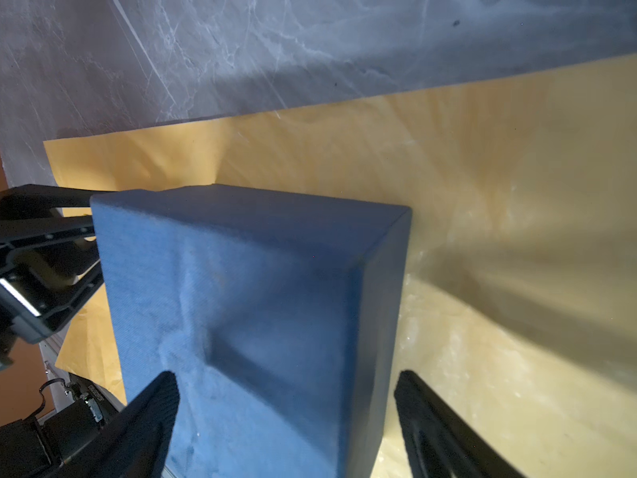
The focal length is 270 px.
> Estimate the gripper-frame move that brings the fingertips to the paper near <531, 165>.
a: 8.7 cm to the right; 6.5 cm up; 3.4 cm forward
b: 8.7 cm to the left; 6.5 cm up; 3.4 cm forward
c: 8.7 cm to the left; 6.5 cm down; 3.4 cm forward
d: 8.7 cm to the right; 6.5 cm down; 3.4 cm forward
a: 8.7 cm to the right; 6.5 cm up; 3.4 cm forward
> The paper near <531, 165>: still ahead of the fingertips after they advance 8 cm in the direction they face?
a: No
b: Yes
a: No
